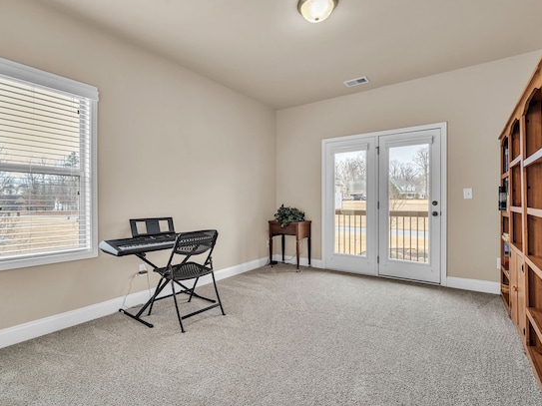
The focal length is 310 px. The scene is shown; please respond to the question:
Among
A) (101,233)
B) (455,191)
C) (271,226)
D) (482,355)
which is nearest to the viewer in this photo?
(482,355)

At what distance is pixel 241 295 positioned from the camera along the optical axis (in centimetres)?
349

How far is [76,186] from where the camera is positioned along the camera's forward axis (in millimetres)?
2684

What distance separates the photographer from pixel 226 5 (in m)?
2.50

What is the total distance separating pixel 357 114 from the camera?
458 cm

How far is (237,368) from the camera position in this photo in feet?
6.62

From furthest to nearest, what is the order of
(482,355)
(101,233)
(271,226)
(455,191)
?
(271,226) > (455,191) > (101,233) > (482,355)

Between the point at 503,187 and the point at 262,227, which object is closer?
the point at 503,187

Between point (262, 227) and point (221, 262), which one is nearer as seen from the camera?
point (221, 262)

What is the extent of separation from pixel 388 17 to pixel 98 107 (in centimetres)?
274

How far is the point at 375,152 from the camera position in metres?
4.41

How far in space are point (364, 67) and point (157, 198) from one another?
2.88 metres

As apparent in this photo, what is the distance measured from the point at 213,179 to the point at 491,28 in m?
3.31

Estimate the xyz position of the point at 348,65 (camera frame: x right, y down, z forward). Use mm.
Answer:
(908, -1619, 3660)

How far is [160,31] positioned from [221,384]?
3000 mm

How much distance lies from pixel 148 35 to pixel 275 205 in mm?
3233

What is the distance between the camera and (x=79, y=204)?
2707 mm

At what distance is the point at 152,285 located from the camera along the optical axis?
129 inches

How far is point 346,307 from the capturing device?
125 inches

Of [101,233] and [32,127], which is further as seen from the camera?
[101,233]

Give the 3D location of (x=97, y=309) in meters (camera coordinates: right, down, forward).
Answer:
(-1.62, 1.00, 2.77)

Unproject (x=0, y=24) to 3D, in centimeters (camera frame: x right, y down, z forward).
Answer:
(-203, -134, 220)

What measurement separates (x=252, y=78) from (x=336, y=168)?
1845 mm
